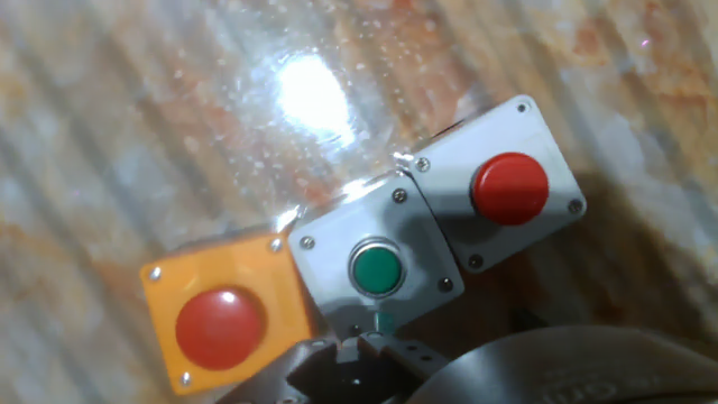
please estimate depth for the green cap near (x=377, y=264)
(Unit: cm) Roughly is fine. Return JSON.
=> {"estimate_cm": 25}
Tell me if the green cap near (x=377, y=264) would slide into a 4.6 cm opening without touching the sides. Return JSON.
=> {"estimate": true}
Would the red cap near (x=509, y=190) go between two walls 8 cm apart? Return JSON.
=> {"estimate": true}
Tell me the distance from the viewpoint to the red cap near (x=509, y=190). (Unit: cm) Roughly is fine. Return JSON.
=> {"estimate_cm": 24}
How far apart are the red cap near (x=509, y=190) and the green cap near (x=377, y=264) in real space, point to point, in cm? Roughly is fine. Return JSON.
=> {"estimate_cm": 7}
